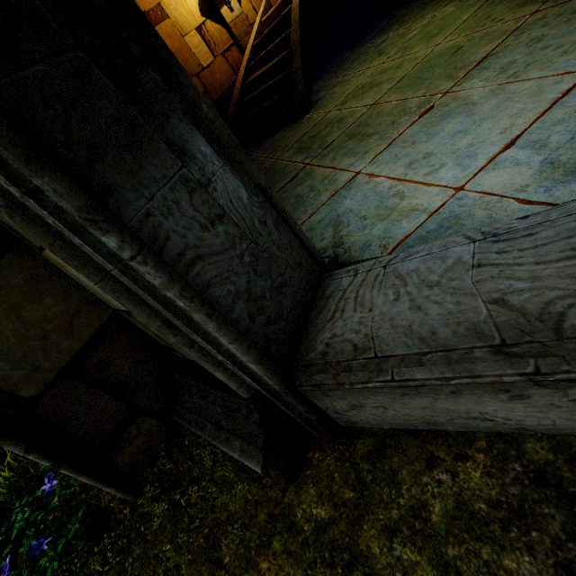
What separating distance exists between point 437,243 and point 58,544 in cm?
280

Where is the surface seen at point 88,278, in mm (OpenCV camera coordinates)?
(-632, -30, 914)

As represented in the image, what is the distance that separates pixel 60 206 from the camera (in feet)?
2.61

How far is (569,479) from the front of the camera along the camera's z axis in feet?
3.35

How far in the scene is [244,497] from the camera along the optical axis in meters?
1.54

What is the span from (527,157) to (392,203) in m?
0.78

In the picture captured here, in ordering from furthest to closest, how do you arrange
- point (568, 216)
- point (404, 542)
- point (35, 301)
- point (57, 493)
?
1. point (57, 493)
2. point (35, 301)
3. point (404, 542)
4. point (568, 216)

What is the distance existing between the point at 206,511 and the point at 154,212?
158cm

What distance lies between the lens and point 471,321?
101 cm

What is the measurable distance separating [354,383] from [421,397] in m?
0.25

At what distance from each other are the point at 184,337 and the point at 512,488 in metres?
1.36

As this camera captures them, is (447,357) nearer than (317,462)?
Yes

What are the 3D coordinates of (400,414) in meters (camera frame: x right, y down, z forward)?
(0.50, 0.56, 1.27)

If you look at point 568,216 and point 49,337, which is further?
point 49,337

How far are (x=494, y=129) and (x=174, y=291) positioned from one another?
7.82 ft

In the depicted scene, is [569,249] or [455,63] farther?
[455,63]

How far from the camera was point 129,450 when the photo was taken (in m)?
1.79

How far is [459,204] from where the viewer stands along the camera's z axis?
175 cm

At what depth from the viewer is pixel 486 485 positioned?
1125 mm

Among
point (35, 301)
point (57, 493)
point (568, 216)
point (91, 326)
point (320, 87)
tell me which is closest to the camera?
point (568, 216)

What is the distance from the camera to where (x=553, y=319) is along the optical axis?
87 centimetres

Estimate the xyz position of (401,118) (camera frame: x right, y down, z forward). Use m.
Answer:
(1.16, -1.73, 2.95)

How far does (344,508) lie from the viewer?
1.32m
